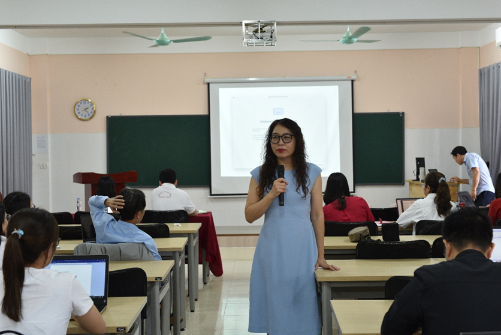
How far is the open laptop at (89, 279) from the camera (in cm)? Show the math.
Opposite edges: (53, 257), (107, 302)
True span: about 31.0 cm
Span in the image = sqrt((107 - 53)^2 + (302 - 257)^2) = 70 px
Focal length: about 470 px
Depth = focal length * true span / span in the image = 470 * 31.0 / 70 = 208.1 cm
